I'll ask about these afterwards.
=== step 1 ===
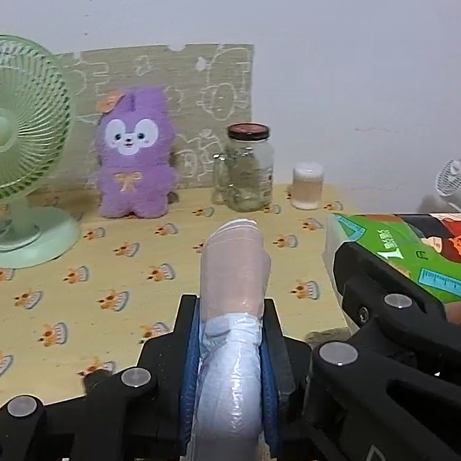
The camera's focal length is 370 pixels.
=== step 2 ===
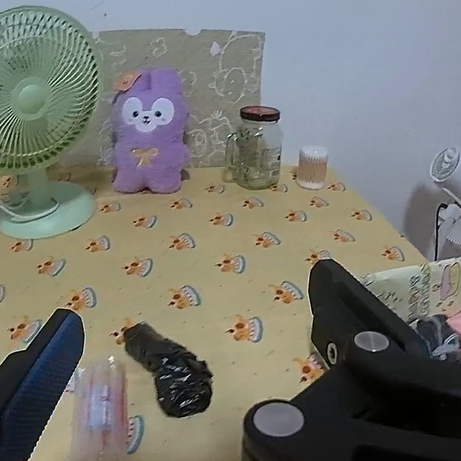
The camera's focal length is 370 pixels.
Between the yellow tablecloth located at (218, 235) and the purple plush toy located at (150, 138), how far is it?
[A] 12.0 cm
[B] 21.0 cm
[B] 21.0 cm
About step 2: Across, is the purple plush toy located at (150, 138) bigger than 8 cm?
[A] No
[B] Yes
[B] Yes
